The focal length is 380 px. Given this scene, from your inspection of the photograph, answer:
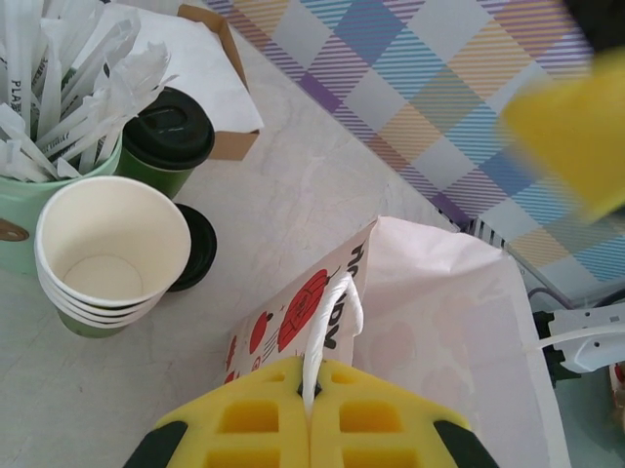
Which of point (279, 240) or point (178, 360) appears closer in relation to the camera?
point (178, 360)

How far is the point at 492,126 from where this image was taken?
25.28 inches

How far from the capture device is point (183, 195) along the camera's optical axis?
452mm

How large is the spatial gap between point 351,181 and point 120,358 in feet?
1.354

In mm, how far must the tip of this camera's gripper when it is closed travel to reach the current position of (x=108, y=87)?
191

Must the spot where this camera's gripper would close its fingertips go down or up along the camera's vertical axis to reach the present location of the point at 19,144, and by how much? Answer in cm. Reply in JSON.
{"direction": "up", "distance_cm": 7.8}

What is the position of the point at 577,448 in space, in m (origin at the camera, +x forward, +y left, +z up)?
(0.609, -0.434, -0.341)

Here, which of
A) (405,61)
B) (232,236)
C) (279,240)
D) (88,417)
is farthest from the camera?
(405,61)

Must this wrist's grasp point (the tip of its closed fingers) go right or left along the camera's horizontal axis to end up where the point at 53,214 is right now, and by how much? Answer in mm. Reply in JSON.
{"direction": "left", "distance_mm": 155}

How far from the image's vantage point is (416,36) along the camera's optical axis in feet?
1.971

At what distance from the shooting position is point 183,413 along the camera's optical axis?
0.065 metres

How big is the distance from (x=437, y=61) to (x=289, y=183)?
0.318 metres

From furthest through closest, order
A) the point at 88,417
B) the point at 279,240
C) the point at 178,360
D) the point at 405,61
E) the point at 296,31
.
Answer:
the point at 296,31
the point at 405,61
the point at 279,240
the point at 178,360
the point at 88,417

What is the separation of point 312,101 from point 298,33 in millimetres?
131

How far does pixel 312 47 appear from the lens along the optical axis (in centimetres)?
68.2

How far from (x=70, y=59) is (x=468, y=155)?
63.4cm

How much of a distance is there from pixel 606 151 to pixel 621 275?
32.58 inches

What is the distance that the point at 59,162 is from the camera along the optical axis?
0.223 meters

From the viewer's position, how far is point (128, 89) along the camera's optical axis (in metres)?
0.202

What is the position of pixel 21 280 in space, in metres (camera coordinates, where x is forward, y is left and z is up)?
(0.336, 0.252, -0.040)

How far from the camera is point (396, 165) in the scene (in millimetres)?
766

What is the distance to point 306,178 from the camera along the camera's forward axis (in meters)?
0.570

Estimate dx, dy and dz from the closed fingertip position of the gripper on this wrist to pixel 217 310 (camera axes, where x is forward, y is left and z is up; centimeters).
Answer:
(32.1, 9.8, -4.6)

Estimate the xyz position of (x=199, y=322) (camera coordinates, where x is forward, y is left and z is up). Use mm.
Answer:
(399, 112, -91)

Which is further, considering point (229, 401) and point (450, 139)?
point (450, 139)

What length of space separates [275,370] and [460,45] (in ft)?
2.109

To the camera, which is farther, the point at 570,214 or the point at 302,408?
the point at 570,214
